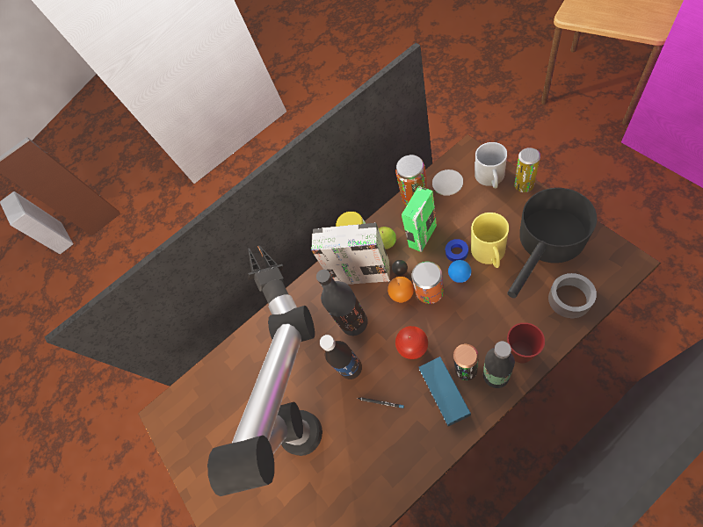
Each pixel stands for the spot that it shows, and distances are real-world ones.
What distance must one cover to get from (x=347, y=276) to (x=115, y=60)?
147.3 centimetres

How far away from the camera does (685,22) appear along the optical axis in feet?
4.99

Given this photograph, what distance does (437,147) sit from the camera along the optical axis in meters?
2.31

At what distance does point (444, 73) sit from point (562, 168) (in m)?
0.87

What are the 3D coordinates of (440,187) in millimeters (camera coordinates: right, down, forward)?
(263, -224, 1347)

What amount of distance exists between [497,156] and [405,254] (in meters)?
0.39

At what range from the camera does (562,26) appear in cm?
188.1

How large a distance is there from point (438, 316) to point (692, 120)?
138.9 centimetres

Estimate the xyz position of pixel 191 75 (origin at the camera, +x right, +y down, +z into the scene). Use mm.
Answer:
(-755, -883, 2152)

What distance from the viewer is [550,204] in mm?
1220

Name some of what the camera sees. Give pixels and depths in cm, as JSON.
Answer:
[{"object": "can", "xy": [466, 362], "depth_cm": 98.3}, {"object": "mug", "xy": [490, 158], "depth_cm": 133.1}, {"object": "ball", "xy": [399, 267], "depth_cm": 122.1}]

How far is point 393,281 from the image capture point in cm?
118.9

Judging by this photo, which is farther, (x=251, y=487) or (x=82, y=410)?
(x=82, y=410)

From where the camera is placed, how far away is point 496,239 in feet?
4.05

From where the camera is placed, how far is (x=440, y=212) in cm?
131.5

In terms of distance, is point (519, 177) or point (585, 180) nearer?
point (519, 177)

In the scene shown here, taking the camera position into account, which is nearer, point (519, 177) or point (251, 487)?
point (251, 487)

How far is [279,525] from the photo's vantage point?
3.433ft
